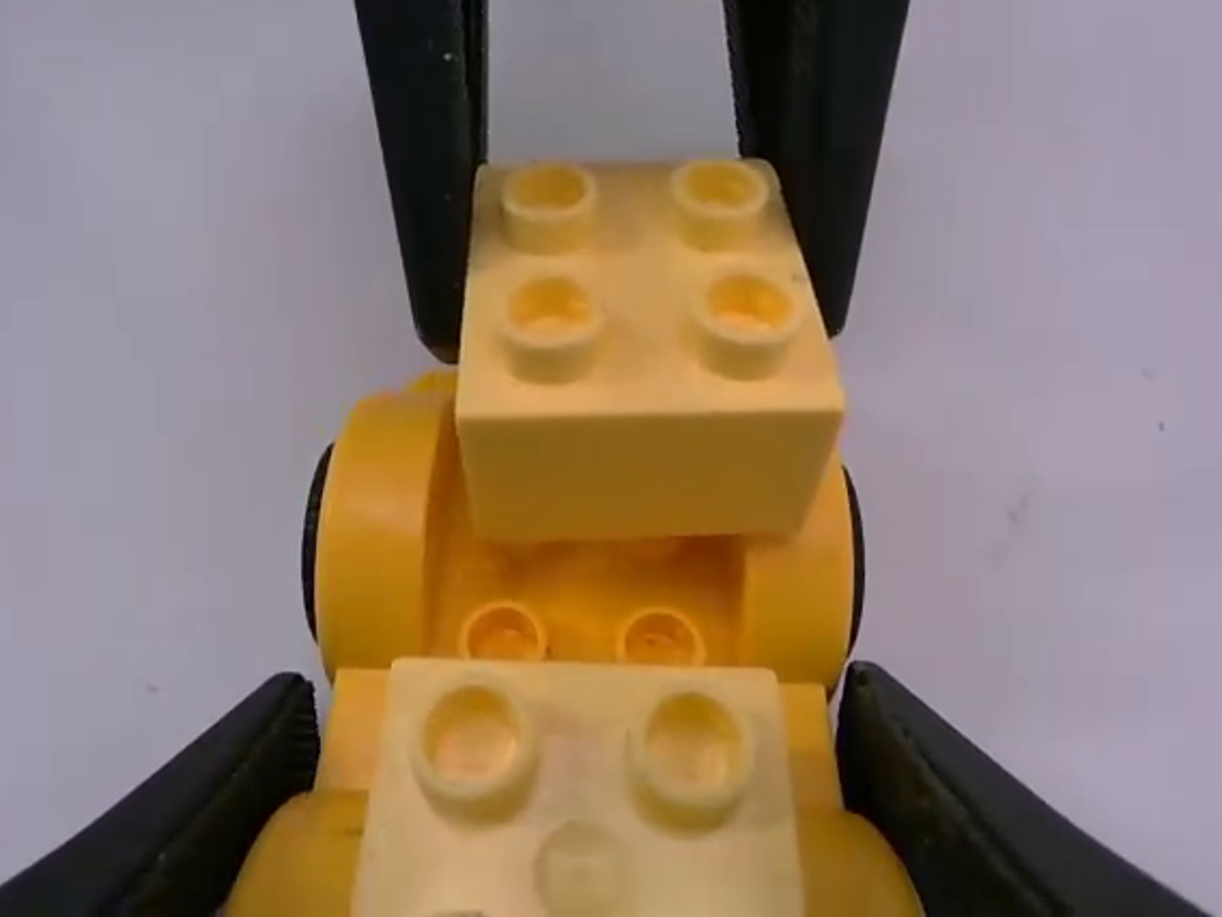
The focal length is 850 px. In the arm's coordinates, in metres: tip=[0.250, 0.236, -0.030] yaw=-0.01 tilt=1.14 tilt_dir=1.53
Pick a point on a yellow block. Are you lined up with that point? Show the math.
Yellow block: pixel (648, 472)
Where the gripper would land if lowered straight down: (572, 719)
Error right in the image: about 0.005 m
Error up in the image: about 0.009 m
Image right, in the arm's axes = (cos(yaw), sin(yaw)) = (cos(-0.01), sin(-0.01)) = (1.000, -0.010)
Image up, in the arm's axes = (-sin(yaw), cos(yaw)) = (0.010, 1.000)
Move = error right * image right + error up * image up = 0.005 * (1.000, -0.010) + 0.009 * (0.010, 1.000) = (0.005, 0.009) m
Target = tip + move = (0.250, 0.236) + (0.005, 0.009) = (0.255, 0.245) m
Length of the move = sqrt(0.005^2 + 0.009^2) = 0.010 m
Lined up (within 0.02 m)? 0.010 < 0.02, so yes
